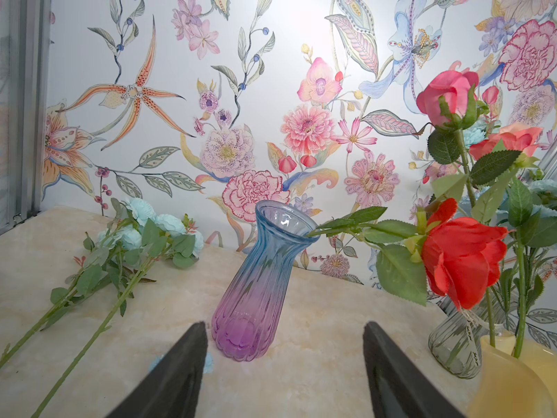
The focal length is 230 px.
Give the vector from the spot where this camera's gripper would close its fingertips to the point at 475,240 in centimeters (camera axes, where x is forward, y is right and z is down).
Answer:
(7.3, 14.3, -2.7)

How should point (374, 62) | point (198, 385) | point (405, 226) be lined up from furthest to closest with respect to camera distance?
1. point (374, 62)
2. point (405, 226)
3. point (198, 385)

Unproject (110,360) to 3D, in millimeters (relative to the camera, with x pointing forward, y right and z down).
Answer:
(305, -211, 178)

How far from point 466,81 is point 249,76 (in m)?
0.382

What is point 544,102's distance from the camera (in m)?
0.590

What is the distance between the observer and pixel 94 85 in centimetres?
45.2

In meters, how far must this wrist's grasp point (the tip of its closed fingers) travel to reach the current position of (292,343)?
0.378

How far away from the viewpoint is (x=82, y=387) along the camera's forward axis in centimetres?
27.4

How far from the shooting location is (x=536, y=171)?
64.6cm

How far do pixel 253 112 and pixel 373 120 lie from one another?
281 millimetres

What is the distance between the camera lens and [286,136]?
1.733 feet

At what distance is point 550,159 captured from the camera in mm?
639

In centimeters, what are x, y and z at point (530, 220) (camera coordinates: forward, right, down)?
(28.1, 31.3, 1.3)

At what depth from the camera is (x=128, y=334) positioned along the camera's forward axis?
339mm

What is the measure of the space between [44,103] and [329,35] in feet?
1.858

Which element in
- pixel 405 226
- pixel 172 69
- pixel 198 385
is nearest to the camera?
pixel 198 385

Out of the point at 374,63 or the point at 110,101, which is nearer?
the point at 110,101

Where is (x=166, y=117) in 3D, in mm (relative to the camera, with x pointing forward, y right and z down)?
(486, -230, -176)

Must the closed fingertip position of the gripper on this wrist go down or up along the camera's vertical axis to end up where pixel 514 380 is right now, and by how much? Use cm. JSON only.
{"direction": "down", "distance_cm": 9.7}

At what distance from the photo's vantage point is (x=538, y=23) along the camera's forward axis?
51.6 cm

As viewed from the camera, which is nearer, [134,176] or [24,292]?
[24,292]

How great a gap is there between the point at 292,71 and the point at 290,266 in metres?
0.376

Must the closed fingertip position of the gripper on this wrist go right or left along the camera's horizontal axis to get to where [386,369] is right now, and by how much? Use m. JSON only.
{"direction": "right", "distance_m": 0.031}

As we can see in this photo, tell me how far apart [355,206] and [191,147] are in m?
0.424

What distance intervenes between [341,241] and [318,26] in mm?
481

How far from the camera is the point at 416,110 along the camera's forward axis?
0.549m

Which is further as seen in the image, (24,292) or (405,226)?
(24,292)
